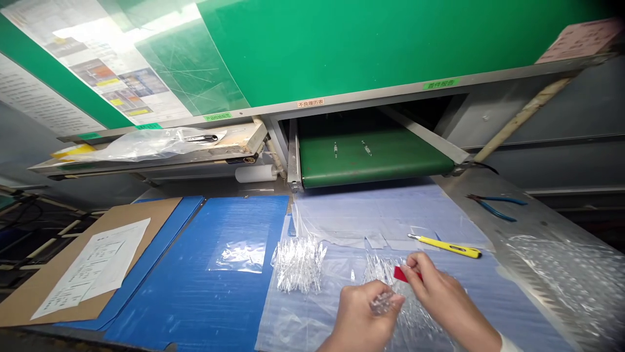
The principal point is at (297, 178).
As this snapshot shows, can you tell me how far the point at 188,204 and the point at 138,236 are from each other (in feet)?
0.660

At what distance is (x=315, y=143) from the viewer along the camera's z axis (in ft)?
2.033

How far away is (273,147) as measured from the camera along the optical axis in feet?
1.852

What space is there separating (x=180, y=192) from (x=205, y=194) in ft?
0.558

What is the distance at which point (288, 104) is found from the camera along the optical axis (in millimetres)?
405

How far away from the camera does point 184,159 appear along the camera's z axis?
0.421 m

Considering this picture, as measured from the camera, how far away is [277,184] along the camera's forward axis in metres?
0.659

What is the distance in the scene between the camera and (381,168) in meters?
0.458

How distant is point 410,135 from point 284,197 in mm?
552

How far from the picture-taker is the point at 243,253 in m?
0.450

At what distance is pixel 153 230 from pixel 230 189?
0.331 m

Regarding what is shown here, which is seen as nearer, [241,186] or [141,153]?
[141,153]

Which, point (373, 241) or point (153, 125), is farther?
point (153, 125)

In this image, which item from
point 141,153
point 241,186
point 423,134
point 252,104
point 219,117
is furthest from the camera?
point 241,186

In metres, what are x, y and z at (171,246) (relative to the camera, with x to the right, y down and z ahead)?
(-0.426, 0.306, 0.520)

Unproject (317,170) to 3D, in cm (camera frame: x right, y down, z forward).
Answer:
(6.4, -3.0, 48.8)

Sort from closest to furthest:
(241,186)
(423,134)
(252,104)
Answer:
(423,134), (252,104), (241,186)

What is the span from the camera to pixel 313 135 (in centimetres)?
68.3

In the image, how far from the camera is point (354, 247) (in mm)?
407

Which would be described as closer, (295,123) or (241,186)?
(241,186)

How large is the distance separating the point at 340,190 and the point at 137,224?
82.4 centimetres

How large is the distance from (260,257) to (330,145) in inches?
21.19

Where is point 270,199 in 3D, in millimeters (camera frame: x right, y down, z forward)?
(-102, 112, 599)
